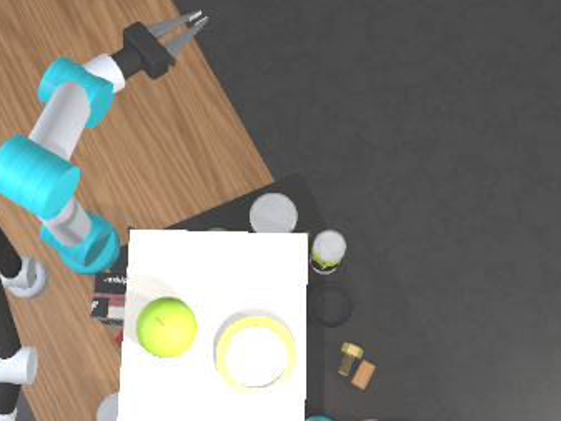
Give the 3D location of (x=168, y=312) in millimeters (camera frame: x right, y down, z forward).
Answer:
(-130, 118, 944)

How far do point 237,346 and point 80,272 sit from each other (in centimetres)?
52.1

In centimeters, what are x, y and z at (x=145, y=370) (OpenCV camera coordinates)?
(-16.5, 19.6, 99.1)

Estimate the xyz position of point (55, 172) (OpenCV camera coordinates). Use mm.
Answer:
(-288, -49, 1030)

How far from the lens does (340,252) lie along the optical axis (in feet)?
4.393

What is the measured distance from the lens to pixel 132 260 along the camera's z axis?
1.023 m

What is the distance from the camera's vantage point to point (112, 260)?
56.49 inches

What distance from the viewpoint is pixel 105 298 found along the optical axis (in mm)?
1236

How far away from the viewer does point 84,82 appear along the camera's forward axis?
123.5 cm

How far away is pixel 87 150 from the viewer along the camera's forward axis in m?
1.510

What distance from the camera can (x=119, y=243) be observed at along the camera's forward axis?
1.451 m

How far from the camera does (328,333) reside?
1.441 m

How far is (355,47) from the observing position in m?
2.271
